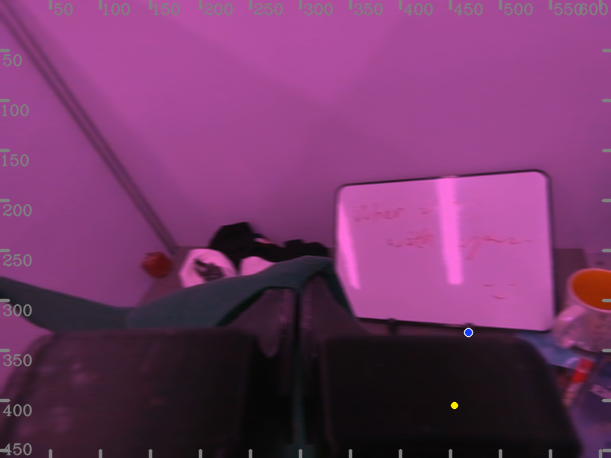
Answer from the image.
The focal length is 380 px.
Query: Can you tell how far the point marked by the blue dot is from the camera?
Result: 0.695 meters
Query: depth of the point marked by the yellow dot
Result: 0.031 meters
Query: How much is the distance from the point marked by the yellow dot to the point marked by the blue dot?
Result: 0.746 meters
